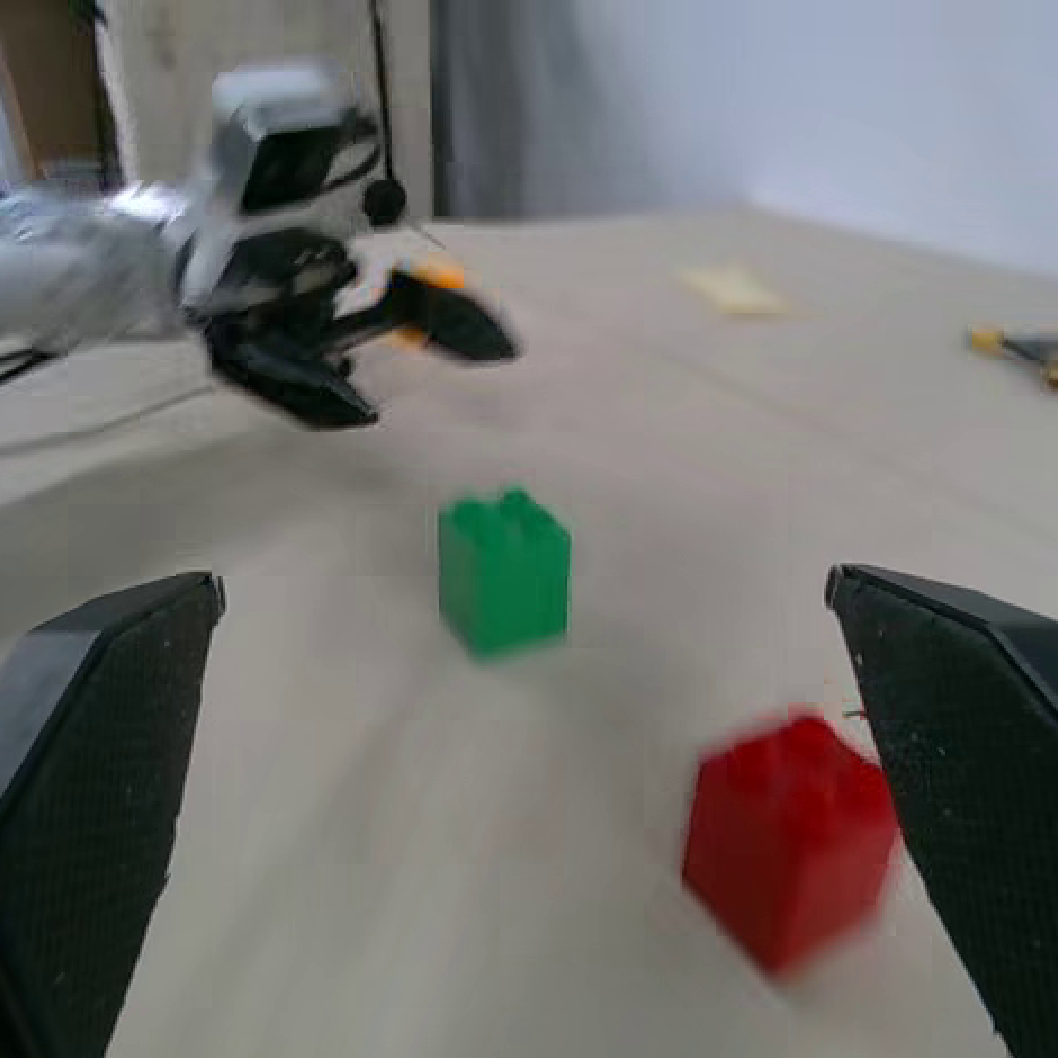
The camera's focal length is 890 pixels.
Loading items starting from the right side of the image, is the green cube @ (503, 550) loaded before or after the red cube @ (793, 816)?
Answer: after
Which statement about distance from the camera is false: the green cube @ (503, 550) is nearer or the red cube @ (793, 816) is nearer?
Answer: the green cube is nearer
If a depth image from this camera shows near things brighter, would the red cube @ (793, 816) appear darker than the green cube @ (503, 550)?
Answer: no
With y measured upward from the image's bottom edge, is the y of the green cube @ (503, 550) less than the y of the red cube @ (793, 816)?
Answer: no
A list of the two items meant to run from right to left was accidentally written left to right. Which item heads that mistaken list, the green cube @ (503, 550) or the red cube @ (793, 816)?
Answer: the green cube
